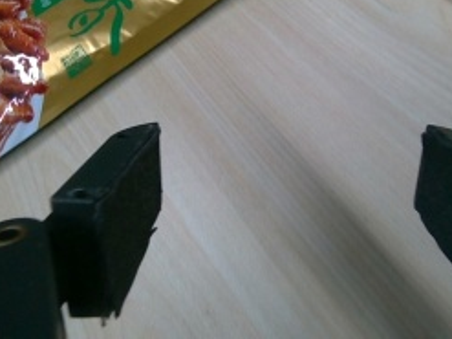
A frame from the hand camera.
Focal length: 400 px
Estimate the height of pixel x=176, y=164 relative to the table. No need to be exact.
0 centimetres
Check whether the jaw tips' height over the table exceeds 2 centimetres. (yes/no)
yes
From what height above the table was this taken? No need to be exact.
15 centimetres
